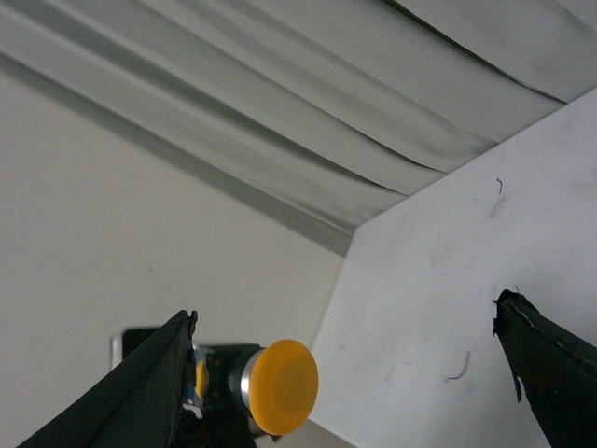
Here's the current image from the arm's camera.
the yellow cap located at x=284, y=385 lateral position vs fingertips: Left: 14 mm
TCP approach distance the yellow cap located at x=284, y=385: 19 mm
